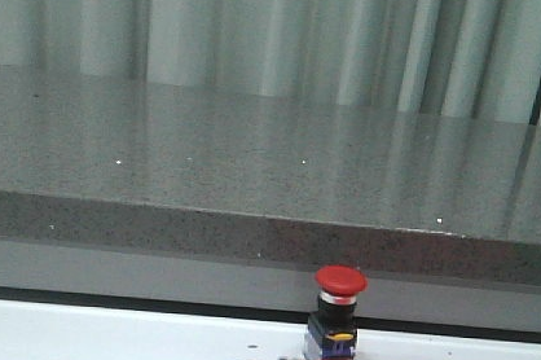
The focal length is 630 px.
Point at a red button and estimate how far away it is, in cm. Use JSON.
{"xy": [338, 279], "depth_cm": 46.4}
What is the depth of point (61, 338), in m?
0.490
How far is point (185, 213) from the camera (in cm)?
51.2
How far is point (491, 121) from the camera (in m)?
1.156
